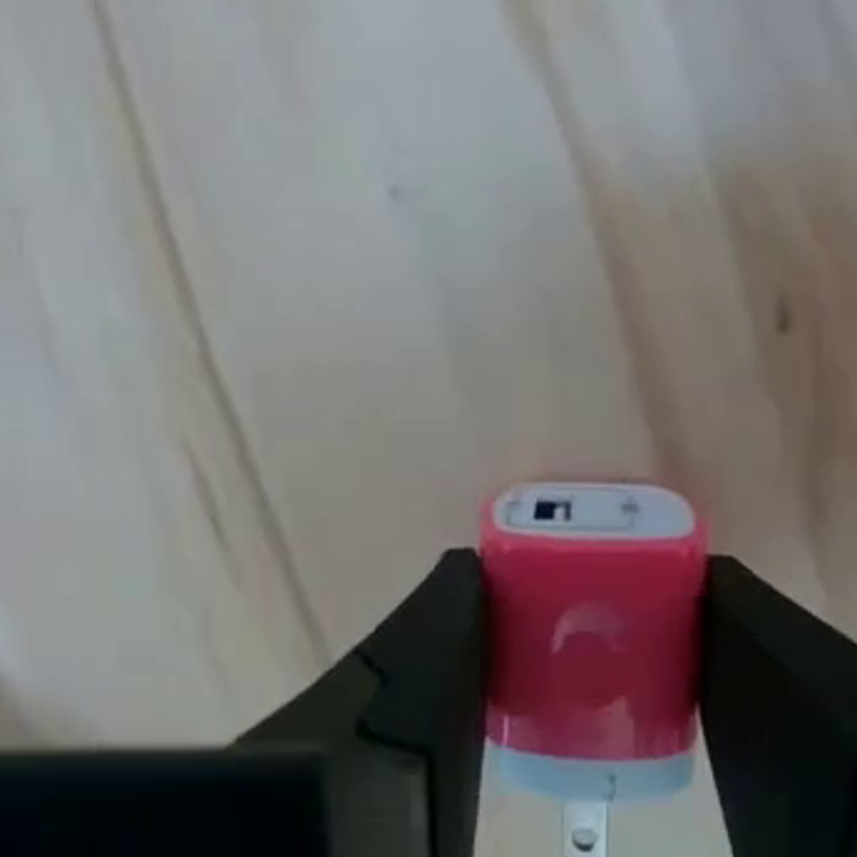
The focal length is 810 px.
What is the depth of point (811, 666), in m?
0.072
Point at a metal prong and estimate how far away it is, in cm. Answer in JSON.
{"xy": [584, 833], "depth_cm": 10.6}
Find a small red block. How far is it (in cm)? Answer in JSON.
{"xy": [587, 619], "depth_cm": 9.4}
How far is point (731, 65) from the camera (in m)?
0.108
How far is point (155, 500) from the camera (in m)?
0.131
